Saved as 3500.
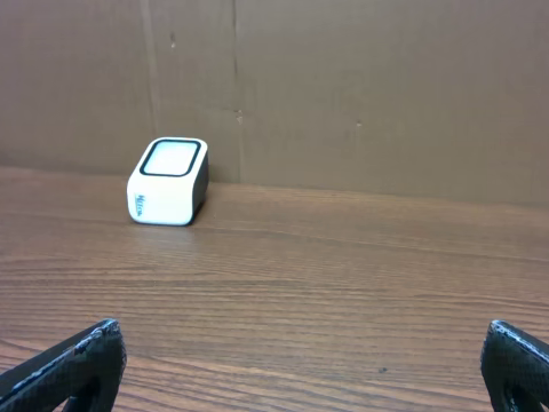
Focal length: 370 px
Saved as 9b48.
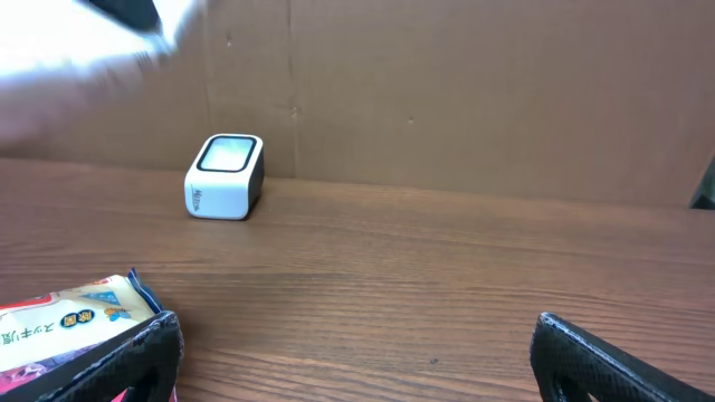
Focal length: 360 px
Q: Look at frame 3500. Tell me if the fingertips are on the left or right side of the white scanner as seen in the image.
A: right
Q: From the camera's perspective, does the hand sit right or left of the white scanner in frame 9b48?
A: right
